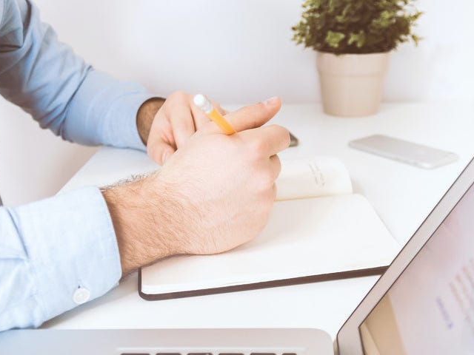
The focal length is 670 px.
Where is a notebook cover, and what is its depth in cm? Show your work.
Location: (261, 285)
Opposite edges: (140, 296), (386, 268)
Span in the image = sqrt((386 - 140)^2 + (296 - 268)^2) = 248 px
True span: about 18.4 cm
Distance from the camera = focal length * true span / span in the image = 670 * 18.4 / 248 = 49.7 cm
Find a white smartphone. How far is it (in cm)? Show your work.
Location: (404, 151)
Opposite edges: (349, 141), (458, 159)
Span in the image = sqrt((458 - 349)^2 + (159 - 141)^2) = 110 px
True span: about 12.5 cm
Distance from the camera = focal length * true span / span in the image = 670 * 12.5 / 110 = 76.1 cm
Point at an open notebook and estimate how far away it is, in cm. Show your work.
Location: (289, 240)
Opposite edges: (141, 293), (374, 208)
Span in the image = sqrt((374 - 141)^2 + (293 - 208)^2) = 248 px
True span: about 19.5 cm
Distance from the camera = focal length * true span / span in the image = 670 * 19.5 / 248 = 52.7 cm
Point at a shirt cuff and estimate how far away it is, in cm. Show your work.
Location: (70, 249)
Opposite edges: (67, 310), (70, 191)
Span in the image = sqrt((70 - 67)^2 + (310 - 191)^2) = 119 px
True span: about 8.6 cm
Distance from the camera = focal length * true span / span in the image = 670 * 8.6 / 119 = 48.4 cm
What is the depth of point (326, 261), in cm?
50.7
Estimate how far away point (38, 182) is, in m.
1.115
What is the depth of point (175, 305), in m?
0.485
